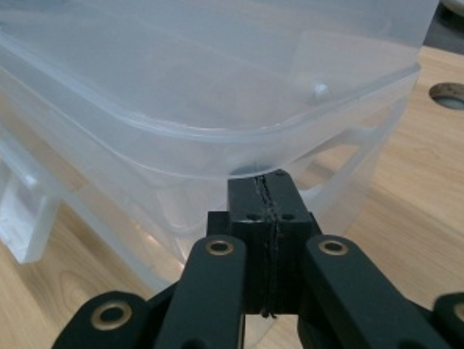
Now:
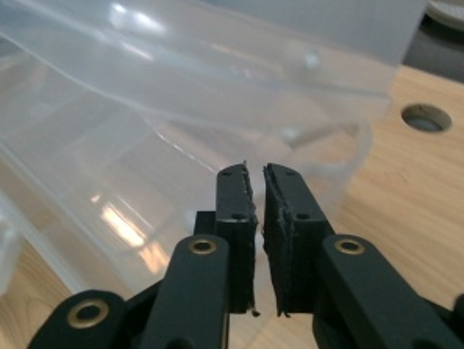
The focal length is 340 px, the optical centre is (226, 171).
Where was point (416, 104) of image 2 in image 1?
[444, 83]
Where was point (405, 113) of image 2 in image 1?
[432, 93]
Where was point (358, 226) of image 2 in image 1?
[389, 200]
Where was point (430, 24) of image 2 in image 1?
[450, 17]
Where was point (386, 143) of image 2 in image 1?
[415, 121]
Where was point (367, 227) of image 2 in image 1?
[399, 202]
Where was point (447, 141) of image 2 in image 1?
out of view
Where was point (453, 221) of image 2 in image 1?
out of view
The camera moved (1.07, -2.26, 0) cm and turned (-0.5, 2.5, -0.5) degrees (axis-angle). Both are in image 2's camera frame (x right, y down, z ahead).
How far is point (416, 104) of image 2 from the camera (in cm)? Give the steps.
Match in image 1: (444, 83)
Lens distortion: small
Without the rotation = (444, 83) rotated by (0.5, -2.5, 0.5) degrees = (425, 84)
Parallax in y = 84 - 104 = -20 px
Pixels from centre = 84 - 171 = -87 px
Depth = (focal length × move down - pixels from centre × move ahead) / parallax = (340 × (-2.26) - (-87) × 0) / (-20) = (-768.4 - 0) / (-20) = -768.4 / (-20) = 38.4 cm
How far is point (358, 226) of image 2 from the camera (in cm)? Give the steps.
Match in image 1: (389, 200)
Lens distortion: small
Without the rotation = (389, 200) rotated by (0.5, -2.5, 0.5) degrees = (371, 198)
Parallax in y = 198 - 226 = -28 px
Pixels from centre = 198 - 171 = 27 px
Depth = (focal length × move down - pixels from centre × move ahead) / parallax = (340 × (-2.26) - 27 × 0) / (-28) = (-768.4 - 0) / (-28) = -768.4 / (-28) = 27.4 cm
